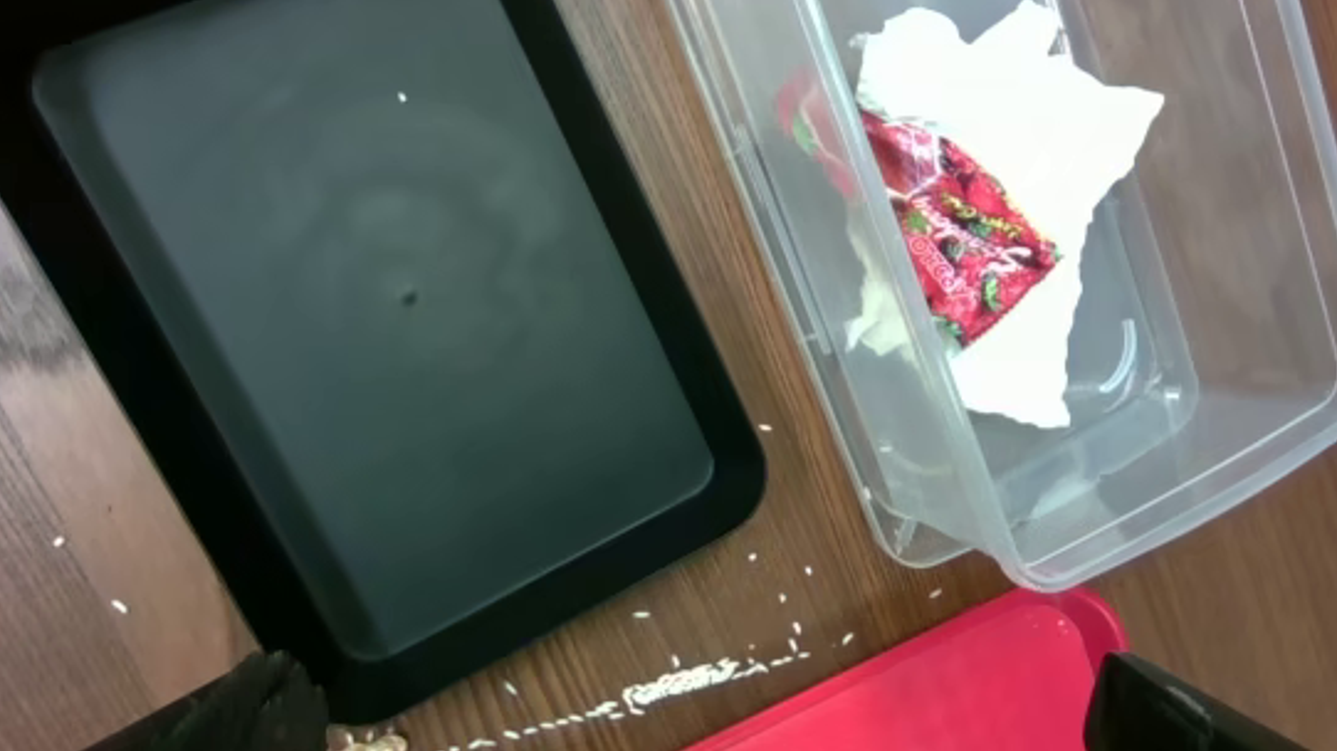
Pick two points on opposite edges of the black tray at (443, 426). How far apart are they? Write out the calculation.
True span ≈ 20.4 cm
Edges: (108, 379), (599, 107)
Apparent span = √((599 − 108)² + (379 − 107)²) = 561 px
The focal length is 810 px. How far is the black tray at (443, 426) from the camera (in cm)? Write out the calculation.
Depth = focal length × true span / apparent span = 810 × 20.4 / 561 = 29.5 cm
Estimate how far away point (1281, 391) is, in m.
0.335
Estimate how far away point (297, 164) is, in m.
0.299
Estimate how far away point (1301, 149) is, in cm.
30.5
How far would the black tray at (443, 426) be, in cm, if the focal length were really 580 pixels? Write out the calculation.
Depth = focal length × true span / apparent span = 580 × 20.4 / 561 = 21.1 cm
